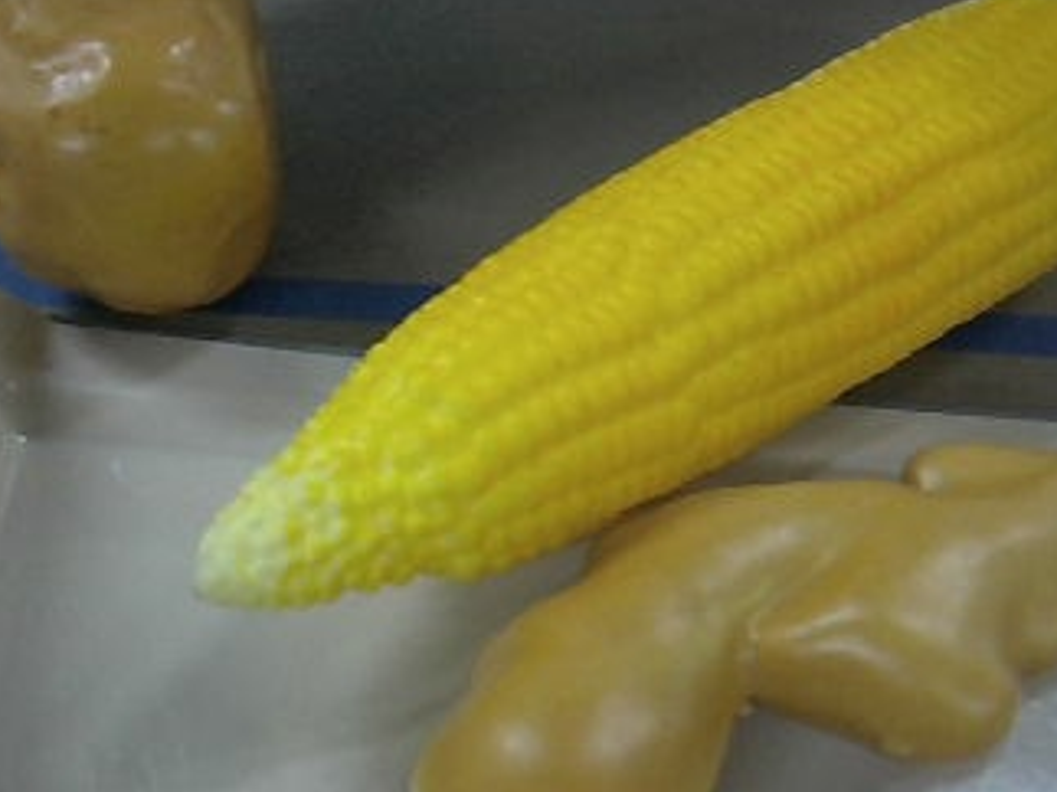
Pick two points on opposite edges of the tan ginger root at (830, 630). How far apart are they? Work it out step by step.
True span ~ 4.0 cm
Edges: (768, 486), (881, 747)
Span in pixels = sqrt((881 - 768)**2 + (747 - 486)**2) = 284 px
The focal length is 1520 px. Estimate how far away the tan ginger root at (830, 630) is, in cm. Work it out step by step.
Depth = focal length * true span / span in pixels = 1520 * 4.0 / 284 = 21.4 cm
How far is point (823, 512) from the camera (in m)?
0.209
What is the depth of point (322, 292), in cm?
28.0
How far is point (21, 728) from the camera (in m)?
0.230
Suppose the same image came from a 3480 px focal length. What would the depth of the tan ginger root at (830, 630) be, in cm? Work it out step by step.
Depth = focal length * true span / span in pixels = 3480 * 4.0 / 284 = 49.0 cm
